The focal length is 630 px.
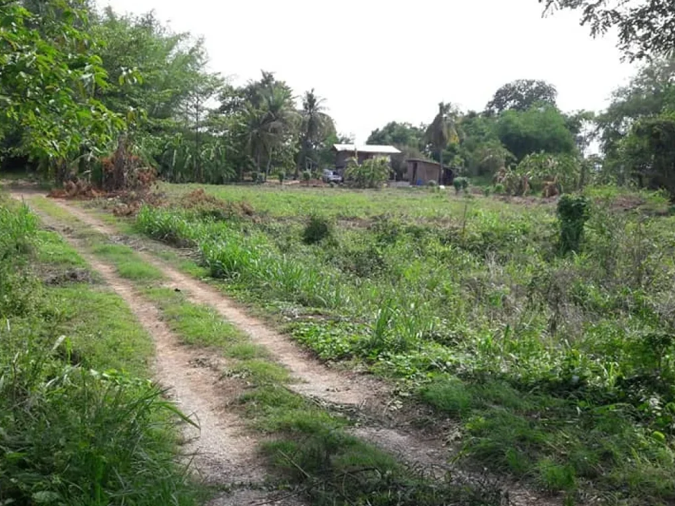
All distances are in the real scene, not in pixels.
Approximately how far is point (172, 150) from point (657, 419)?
4091 cm

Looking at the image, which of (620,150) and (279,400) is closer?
(279,400)

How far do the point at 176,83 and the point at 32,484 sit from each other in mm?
42367

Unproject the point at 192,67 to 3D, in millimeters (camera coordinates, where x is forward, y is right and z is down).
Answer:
(46762, -10857, -13859)

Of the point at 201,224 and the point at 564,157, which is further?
the point at 564,157

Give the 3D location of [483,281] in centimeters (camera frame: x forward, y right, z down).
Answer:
(1250, 291, 56)

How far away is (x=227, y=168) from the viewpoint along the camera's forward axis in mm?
47374

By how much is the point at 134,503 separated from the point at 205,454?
3.78ft

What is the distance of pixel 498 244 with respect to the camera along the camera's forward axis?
1861cm

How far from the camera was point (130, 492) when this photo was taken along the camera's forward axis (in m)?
3.43

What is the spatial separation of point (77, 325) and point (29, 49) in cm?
323

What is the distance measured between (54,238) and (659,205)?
25.6 m

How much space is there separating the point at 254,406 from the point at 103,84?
2.97 meters

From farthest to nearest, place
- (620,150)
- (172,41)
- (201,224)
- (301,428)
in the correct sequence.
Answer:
(172,41)
(620,150)
(201,224)
(301,428)

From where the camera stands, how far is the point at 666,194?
3190cm

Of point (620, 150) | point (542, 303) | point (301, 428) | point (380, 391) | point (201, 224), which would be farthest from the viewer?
point (620, 150)

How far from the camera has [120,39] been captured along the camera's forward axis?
109ft

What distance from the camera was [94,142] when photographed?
655 centimetres

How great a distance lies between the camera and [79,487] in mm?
3399

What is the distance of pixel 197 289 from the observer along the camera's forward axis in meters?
10.5

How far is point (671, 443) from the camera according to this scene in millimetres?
4657

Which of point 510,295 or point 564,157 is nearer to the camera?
point 510,295

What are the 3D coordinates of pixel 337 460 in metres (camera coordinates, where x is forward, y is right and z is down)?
(4.32, 0.00, 1.44)
